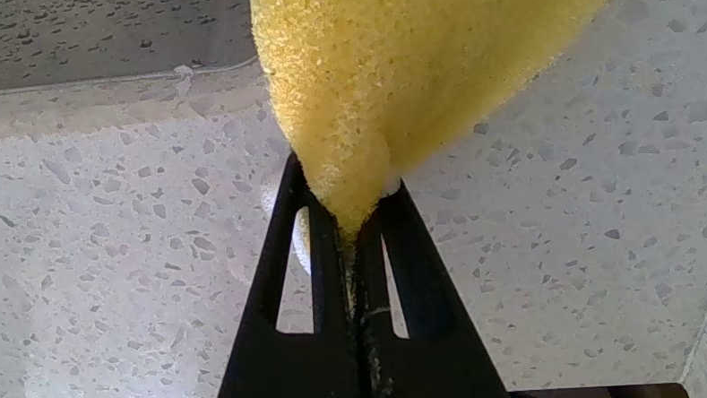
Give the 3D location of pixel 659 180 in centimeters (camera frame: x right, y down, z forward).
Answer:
(7.0, -0.4, 14.3)

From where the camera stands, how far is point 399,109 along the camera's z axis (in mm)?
96

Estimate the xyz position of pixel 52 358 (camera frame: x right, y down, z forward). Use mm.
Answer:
(-90, 47, 161)

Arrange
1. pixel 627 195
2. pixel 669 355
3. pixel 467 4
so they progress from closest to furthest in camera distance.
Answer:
pixel 467 4, pixel 627 195, pixel 669 355

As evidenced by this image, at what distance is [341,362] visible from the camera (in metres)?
0.078

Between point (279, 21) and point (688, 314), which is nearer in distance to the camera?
point (279, 21)

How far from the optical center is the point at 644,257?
15.6cm

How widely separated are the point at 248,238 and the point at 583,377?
0.111 m

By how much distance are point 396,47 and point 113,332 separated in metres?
0.118

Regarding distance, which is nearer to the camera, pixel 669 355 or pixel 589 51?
pixel 589 51

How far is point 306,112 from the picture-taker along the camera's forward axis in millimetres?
97

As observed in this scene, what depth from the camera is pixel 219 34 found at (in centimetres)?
14.8

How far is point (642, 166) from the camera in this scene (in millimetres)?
140

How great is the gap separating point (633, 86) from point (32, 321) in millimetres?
162

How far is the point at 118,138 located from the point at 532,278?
110mm

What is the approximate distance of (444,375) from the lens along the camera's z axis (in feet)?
0.255

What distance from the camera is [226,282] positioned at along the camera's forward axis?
0.150m

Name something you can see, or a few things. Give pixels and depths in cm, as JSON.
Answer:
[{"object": "yellow sponge", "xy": [426, 4], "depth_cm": 8.7}]
